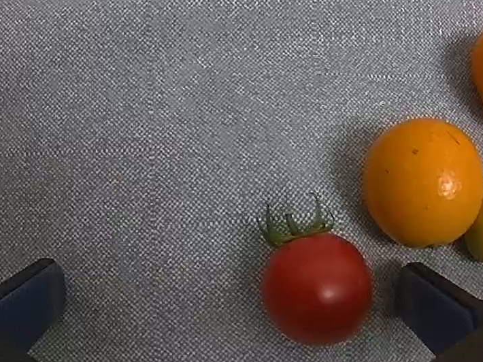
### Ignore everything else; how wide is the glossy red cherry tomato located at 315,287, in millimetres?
31 mm

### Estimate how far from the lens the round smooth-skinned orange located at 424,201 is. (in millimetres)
134 mm

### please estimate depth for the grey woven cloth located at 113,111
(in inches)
6.5 in

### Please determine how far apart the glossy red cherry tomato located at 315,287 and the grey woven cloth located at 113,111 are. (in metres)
0.087 m

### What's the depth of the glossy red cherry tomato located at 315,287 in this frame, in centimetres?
12.8 cm

